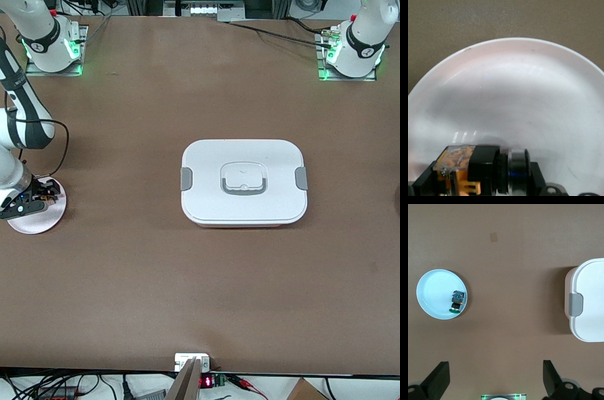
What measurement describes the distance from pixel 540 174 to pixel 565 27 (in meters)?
0.111

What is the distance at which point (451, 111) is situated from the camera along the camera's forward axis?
15.0 centimetres

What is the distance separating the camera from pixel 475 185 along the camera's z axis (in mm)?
124

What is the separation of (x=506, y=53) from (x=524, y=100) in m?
0.039

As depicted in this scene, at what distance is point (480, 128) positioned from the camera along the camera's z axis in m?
0.155

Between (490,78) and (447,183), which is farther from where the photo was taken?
(490,78)

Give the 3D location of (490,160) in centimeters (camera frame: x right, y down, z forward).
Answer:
(-1.0, 4.2, 12.9)

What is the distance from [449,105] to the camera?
0.486 feet

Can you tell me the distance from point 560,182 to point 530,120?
0.204 feet

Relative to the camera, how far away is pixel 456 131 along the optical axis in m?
0.154

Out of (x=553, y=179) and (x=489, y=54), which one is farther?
(x=553, y=179)

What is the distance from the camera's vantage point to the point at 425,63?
149mm

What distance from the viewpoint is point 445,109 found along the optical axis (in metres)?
0.148

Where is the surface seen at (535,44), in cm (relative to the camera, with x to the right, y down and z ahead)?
(2.1, -3.8, 13.8)

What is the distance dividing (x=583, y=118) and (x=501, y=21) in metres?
0.101

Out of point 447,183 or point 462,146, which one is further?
point 462,146

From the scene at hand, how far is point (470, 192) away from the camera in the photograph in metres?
0.126

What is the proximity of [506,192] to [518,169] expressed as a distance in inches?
0.75

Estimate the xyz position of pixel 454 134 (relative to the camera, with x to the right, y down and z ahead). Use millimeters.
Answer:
(-42, 30, 154)

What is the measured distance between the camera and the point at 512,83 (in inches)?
5.90

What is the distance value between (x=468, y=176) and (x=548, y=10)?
0.438 feet
